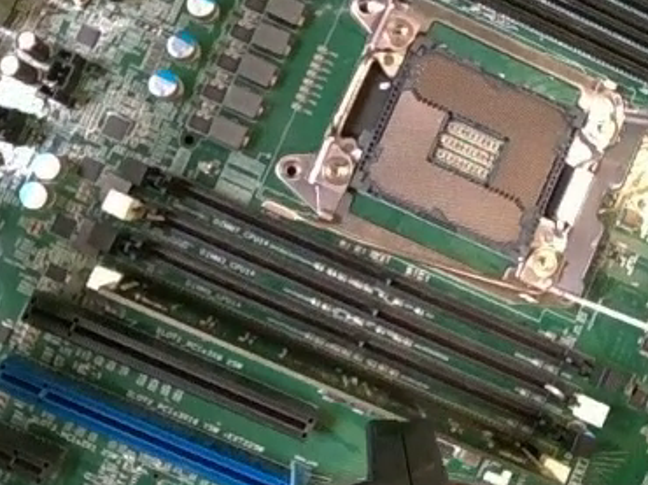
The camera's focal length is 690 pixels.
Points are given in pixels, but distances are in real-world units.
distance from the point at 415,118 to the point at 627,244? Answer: 8.0 cm.
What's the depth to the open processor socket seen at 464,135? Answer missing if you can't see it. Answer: 21.4 cm.
